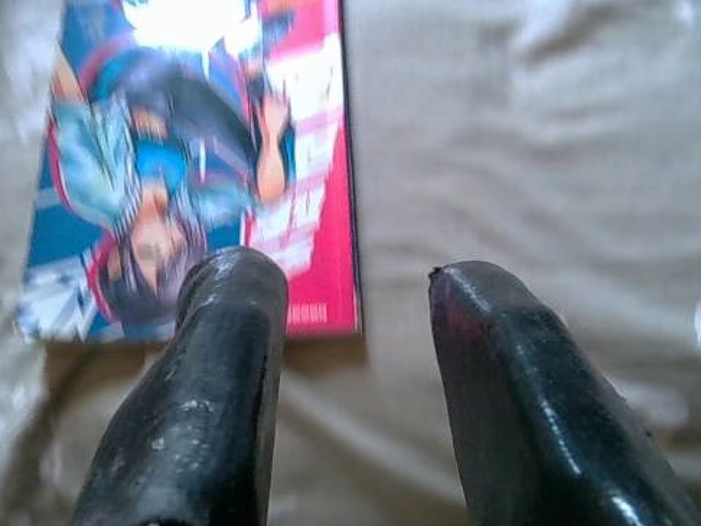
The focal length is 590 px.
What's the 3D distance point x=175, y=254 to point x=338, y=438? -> about 114 mm
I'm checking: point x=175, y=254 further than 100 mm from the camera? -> yes
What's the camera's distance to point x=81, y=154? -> about 275 mm
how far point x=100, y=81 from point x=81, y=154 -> about 42 mm
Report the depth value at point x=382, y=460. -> about 265 mm
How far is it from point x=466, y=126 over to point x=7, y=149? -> about 245 mm
